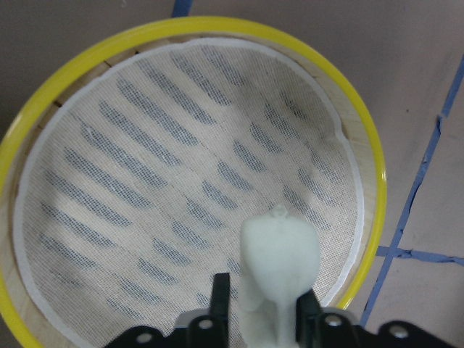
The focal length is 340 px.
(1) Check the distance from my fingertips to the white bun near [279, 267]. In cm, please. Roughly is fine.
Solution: About 2 centimetres.
